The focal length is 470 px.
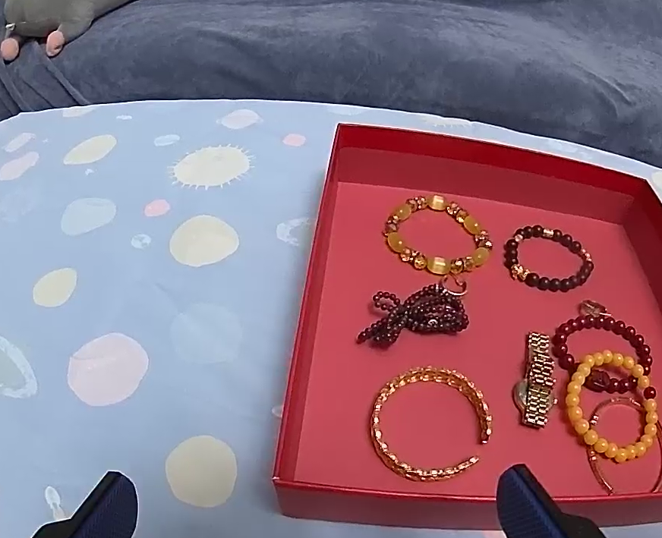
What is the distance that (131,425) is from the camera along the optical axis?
20.3 cm

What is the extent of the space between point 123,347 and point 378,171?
8.18 inches

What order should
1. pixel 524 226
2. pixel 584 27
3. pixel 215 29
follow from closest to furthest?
pixel 524 226 → pixel 215 29 → pixel 584 27

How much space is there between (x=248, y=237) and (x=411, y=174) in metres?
0.124

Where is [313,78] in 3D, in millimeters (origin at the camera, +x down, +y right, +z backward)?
(-346, -29, -796)

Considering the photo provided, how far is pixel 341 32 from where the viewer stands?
787 millimetres

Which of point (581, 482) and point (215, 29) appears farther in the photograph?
point (215, 29)

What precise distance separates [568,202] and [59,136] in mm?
481

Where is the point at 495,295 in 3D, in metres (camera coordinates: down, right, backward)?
(0.014, 0.099, -0.270)

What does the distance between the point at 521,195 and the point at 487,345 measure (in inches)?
5.57

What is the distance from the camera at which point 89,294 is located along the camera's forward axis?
26.3 cm

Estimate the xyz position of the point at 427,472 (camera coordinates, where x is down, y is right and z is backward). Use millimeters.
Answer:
(88, 43, -187)

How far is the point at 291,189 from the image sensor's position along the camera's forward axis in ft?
1.114

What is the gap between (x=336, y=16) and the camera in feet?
2.737

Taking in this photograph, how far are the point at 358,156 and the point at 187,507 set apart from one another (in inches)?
9.76

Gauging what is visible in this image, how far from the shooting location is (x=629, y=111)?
750 mm

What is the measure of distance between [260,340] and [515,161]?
0.215 m

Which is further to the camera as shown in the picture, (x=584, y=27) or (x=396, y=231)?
(x=584, y=27)

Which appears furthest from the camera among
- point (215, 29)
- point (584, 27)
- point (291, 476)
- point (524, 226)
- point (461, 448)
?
point (584, 27)

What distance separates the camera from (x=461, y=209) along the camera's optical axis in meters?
0.316

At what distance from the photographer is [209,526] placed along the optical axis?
0.171m

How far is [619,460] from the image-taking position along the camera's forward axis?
0.189 meters
